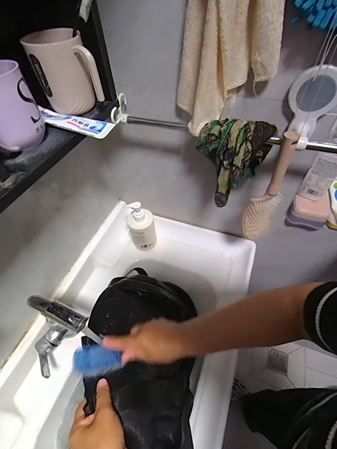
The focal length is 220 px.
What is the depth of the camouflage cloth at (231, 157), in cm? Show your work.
Edges: (225, 118), (225, 206)
True span: about 17.1 cm
Apparent span = 206 - 118 = 88 px
Depth = focal length * true span / apparent span = 220 * 17.1 / 88 = 42.8 cm
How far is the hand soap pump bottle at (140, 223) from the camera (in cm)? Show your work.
Edges: (136, 201), (145, 250)
True span: about 14.9 cm
Apparent span = sqrt((145 - 136)^2 + (250 - 201)^2) = 50 px
Depth = focal length * true span / apparent span = 220 * 14.9 / 50 = 65.6 cm
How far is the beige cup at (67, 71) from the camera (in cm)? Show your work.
Edges: (46, 29), (86, 113)
True span: about 14.8 cm
Apparent span = sqrt((86 - 46)^2 + (113 - 29)^2) = 93 px
Depth = focal length * true span / apparent span = 220 * 14.8 / 93 = 35.0 cm
